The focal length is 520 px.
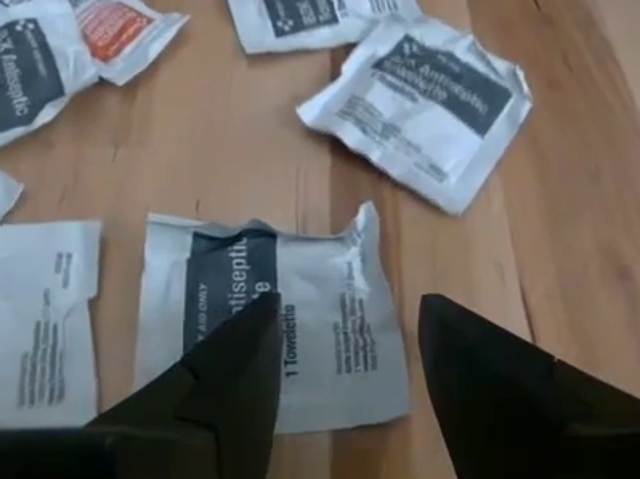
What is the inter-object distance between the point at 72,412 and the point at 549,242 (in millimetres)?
114

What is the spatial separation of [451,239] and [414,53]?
58mm

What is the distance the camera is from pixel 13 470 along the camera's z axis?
0.035m

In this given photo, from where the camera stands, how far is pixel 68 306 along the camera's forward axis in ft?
0.357

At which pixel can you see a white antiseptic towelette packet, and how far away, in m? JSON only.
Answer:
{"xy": [323, 329], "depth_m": 0.112}

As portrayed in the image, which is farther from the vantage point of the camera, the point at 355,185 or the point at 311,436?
the point at 355,185

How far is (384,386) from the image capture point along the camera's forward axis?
10.9 cm

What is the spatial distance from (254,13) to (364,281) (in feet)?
0.287

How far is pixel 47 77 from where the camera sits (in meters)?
0.131

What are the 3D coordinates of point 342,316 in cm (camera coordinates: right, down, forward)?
(0.5, 1.7, 11.4)

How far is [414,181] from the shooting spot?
129 mm

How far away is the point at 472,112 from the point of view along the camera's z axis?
0.141 metres

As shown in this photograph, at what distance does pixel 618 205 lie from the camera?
0.445ft

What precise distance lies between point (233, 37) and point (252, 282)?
7.5cm

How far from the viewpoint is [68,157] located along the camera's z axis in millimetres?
124

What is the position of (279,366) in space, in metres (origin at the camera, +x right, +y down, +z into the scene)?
(-0.008, 0.025, 0.103)

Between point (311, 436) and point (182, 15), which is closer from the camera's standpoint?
point (311, 436)

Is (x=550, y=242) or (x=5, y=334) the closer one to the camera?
(x=5, y=334)
